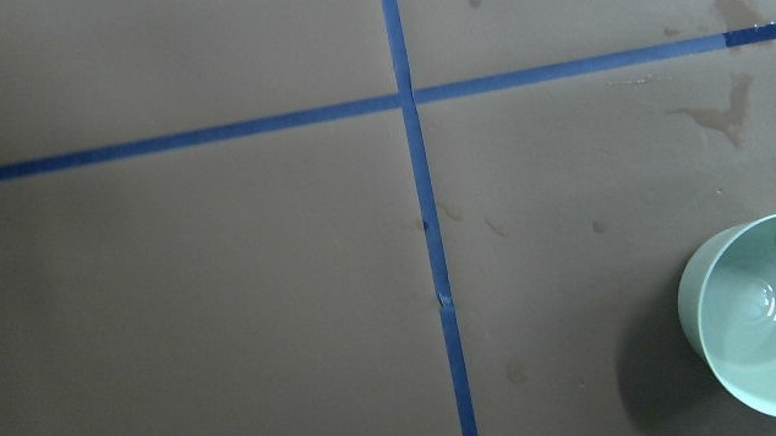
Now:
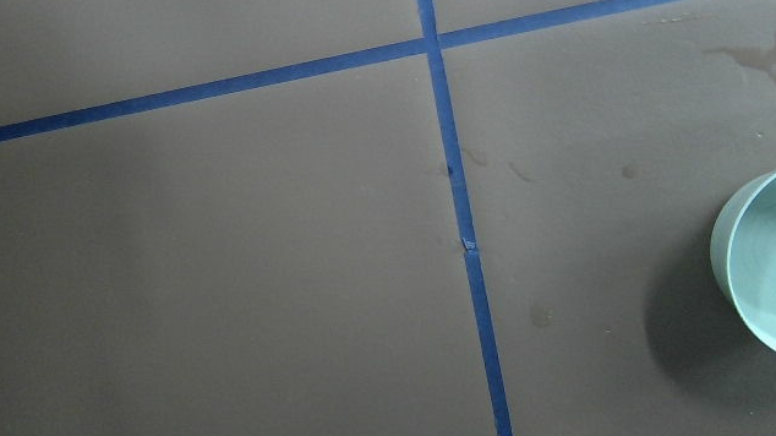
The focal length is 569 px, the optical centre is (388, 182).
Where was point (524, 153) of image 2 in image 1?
[498, 208]
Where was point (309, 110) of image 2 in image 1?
[282, 164]
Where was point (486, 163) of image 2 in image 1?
[461, 218]
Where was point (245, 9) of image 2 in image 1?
[217, 60]
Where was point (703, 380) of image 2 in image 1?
[673, 432]
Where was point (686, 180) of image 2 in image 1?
[652, 235]
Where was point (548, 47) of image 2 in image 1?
[521, 104]
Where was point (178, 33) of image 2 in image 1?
[145, 83]
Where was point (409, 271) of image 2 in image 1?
[384, 328]
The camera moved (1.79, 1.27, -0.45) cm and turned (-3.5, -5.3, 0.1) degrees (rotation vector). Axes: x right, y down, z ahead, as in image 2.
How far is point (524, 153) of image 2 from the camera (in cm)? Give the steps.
Match in image 1: (498, 208)
Lens distortion: small
Corrected for the turn = (498, 208) rotated by (3.5, 5.3, -0.1) degrees = (554, 173)
Shift in x = 554 - 524 = 30 px
Pixels from centre = 554 - 388 = 166 px
Depth = (focal length * move right - pixels from centre * move ahead) / shift = (569 * 1.79 - 166 * (-0.45)) / 30 = (1018.51 - (-74.7)) / 30 = 1093.21 / 30 = 36.4 cm
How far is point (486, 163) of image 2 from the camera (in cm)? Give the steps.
Match in image 1: (461, 218)
Lens distortion: small
Corrected for the turn = (461, 218) rotated by (3.5, 5.3, -0.1) degrees = (515, 183)
Shift in x = 515 - 486 = 29 px
Pixels from centre = 515 - 388 = 127 px
Depth = (focal length * move right - pixels from centre * move ahead) / shift = (569 * 1.79 - 127 * (-0.45)) / 29 = (1018.51 - (-57.15)) / 29 = 1075.66 / 29 = 37.1 cm
